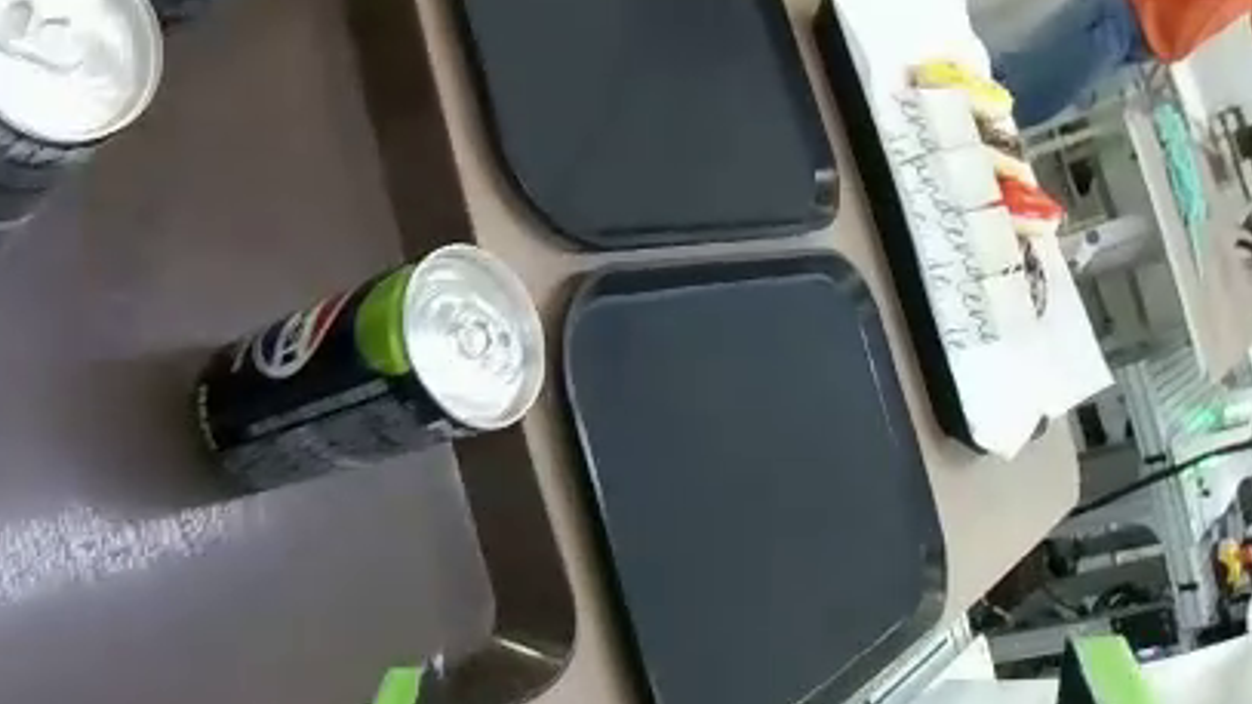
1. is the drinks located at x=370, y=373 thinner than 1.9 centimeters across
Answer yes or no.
No
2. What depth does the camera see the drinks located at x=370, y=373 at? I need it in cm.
28.7
